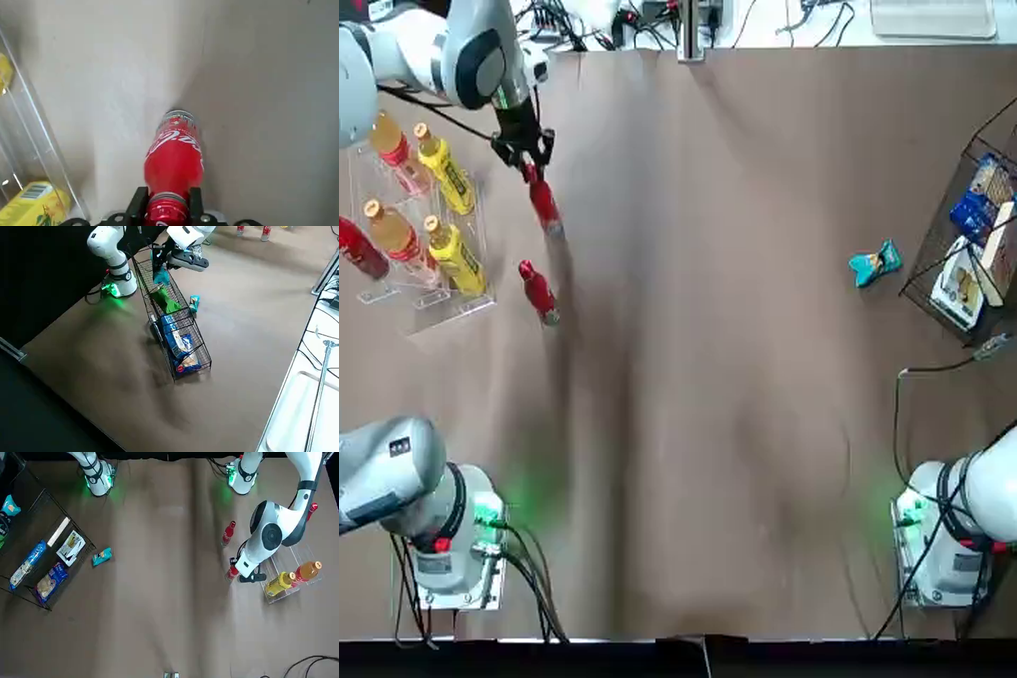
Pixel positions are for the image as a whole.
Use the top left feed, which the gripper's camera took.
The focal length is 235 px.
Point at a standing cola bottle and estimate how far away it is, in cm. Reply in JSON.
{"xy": [172, 158], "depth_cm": 18.2}
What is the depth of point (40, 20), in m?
0.278
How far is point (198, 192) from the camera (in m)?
0.139
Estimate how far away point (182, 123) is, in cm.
24.7
